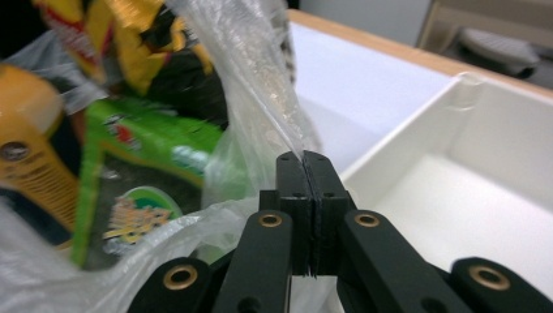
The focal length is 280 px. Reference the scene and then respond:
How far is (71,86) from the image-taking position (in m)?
0.248

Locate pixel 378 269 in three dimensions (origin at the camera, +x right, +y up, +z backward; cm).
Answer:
(2.0, -2.2, -5.4)

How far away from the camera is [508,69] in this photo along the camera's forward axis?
144.7cm

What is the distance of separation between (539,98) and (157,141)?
268mm

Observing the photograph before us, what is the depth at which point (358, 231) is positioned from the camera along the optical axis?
6.6 cm

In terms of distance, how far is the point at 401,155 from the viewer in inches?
8.38

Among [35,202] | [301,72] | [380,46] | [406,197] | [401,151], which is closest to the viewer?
[35,202]

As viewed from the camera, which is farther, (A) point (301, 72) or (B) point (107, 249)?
(A) point (301, 72)

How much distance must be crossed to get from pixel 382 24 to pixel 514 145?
131.9 cm

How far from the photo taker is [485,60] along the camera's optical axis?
1521mm

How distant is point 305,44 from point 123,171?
14.59 inches

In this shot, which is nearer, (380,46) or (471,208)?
(471,208)

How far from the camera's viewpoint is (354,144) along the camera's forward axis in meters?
0.291

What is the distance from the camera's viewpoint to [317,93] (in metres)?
0.357

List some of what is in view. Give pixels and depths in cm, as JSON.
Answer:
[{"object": "green box", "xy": [144, 176], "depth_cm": 15.7}]

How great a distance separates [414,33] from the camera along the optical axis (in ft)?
4.222

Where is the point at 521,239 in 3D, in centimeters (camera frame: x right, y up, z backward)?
(18.5, -6.3, -21.3)

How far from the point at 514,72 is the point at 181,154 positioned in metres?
1.854
